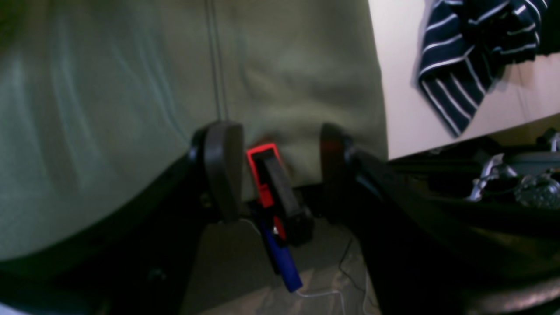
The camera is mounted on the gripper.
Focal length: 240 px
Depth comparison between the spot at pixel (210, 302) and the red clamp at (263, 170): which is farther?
The spot at pixel (210, 302).

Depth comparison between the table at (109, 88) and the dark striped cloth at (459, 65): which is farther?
The dark striped cloth.

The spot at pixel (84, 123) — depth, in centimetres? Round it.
18 centimetres.

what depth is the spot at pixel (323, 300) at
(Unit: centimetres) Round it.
105 centimetres.

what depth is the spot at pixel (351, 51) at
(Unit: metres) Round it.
0.25 metres.

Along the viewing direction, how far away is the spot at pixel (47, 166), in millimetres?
174 millimetres.

